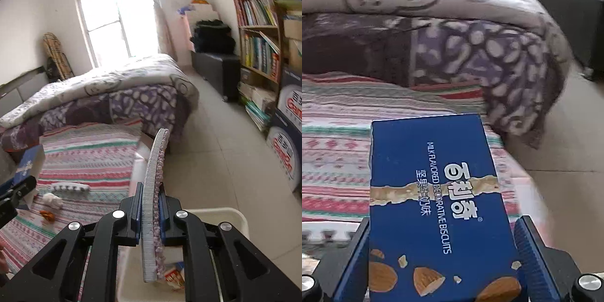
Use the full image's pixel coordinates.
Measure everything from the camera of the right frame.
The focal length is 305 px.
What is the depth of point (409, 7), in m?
0.574
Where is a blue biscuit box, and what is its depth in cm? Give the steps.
Position in the image: (441, 232)
Opposite edges: (369, 239), (509, 223)
Apparent size = sqrt((509 - 369)^2 + (239 - 223)^2) = 141 px
True size: about 5.3 cm
Distance = focal length * true size / apparent size = 305 * 5.3 / 141 = 11.5 cm
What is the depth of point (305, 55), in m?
0.537
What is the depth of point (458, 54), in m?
0.550
